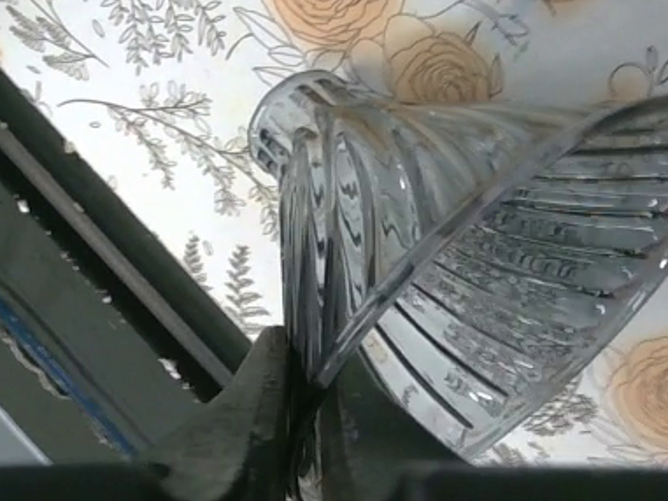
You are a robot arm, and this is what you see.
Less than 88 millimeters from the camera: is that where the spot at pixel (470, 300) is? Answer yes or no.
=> no
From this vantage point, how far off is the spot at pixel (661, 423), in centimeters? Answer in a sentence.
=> The distance from the camera to the spot at pixel (661, 423) is 19.3 centimeters.
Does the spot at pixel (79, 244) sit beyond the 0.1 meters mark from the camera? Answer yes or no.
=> yes
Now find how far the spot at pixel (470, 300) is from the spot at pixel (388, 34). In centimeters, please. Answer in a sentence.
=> As the crow flies, the spot at pixel (388, 34) to the spot at pixel (470, 300) is 7.2 centimeters.
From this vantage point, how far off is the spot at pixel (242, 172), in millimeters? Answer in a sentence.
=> The spot at pixel (242, 172) appears at a camera distance of 217 millimeters.
